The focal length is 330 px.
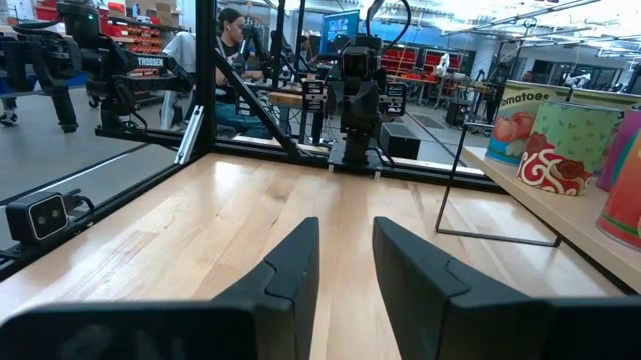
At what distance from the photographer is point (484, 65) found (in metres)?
4.729

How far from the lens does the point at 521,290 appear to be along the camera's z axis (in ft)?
1.327

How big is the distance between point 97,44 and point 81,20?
59 millimetres

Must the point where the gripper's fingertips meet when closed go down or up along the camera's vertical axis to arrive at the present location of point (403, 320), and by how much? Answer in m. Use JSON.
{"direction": "down", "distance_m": 0.017}

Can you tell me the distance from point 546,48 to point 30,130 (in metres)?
6.351

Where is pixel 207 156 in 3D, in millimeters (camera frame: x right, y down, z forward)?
(-259, -50, 750)

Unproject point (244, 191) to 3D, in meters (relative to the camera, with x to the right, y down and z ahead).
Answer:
(-0.136, 0.025, 0.591)

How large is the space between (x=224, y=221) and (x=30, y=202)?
8.75 inches

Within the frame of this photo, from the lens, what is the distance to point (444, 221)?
569 mm

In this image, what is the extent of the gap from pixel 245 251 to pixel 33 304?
20.9 cm

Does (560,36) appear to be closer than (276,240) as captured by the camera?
No

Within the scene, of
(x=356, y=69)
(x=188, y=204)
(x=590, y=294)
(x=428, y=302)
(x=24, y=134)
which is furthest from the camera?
(x=24, y=134)

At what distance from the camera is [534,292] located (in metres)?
0.403

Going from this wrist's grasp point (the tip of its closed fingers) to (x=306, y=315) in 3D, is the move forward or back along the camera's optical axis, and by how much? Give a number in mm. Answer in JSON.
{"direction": "back", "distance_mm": 39}

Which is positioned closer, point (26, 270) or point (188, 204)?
point (26, 270)

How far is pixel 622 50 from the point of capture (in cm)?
418.1

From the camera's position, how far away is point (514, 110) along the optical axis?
0.387 meters

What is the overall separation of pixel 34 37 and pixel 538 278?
0.929 meters

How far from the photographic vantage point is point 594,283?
17.22 inches

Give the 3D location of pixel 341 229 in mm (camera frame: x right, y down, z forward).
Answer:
(33, 79, 500)

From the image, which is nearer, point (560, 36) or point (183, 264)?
point (183, 264)

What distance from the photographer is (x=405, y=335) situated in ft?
0.259

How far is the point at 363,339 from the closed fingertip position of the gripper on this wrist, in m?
0.239

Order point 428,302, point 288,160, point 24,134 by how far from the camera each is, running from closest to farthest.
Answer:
point 428,302 → point 288,160 → point 24,134

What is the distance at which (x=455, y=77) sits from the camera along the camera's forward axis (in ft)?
15.836

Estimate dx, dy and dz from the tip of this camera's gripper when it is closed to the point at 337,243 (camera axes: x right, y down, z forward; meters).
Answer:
(0.014, 0.075, 0.352)

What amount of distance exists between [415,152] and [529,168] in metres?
2.264
